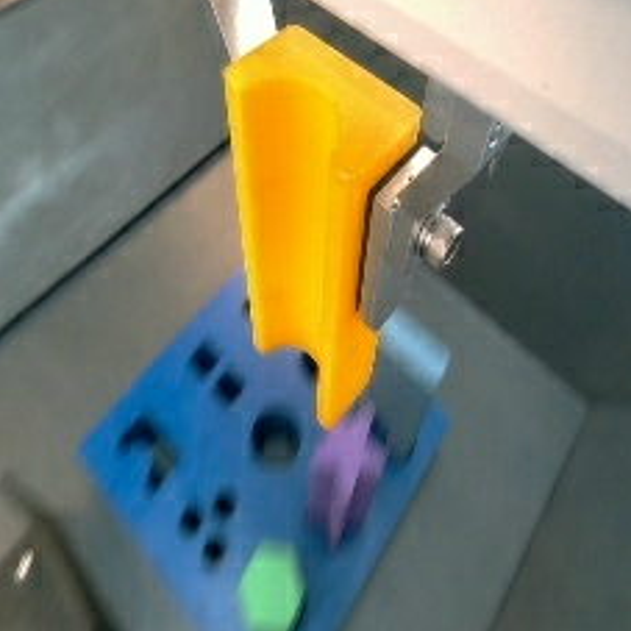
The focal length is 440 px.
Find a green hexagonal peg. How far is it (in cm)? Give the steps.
Location: (273, 587)
Endpoints: (240, 594), (301, 594)
Size in the image = 301 − 240 = 61 px
Physical size ≈ 3.8 cm
Distance = focal length × physical size / size in the image = 440 × 3.8 / 61 = 27.4 cm
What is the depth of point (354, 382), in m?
0.170
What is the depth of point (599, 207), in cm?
35.3
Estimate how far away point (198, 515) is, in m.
0.354
